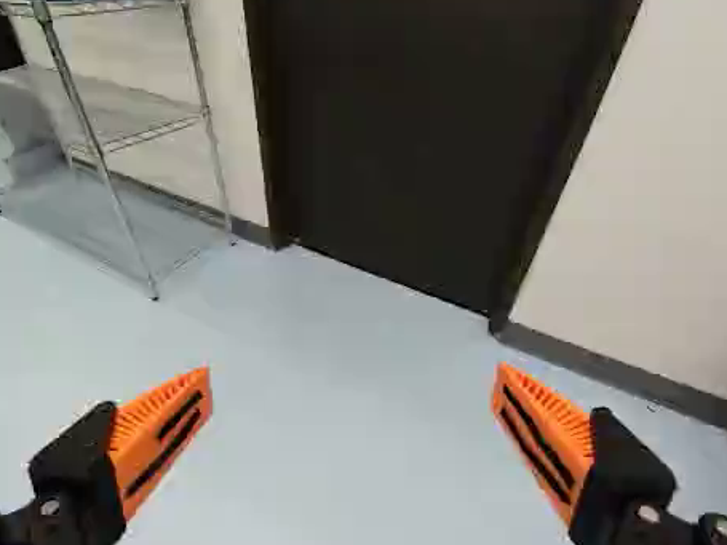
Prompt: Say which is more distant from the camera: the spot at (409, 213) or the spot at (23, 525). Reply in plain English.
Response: The spot at (409, 213) lies farther out.

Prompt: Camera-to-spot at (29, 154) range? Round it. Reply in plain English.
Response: 1.88 m, roughly.

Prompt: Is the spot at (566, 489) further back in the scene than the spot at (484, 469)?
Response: no

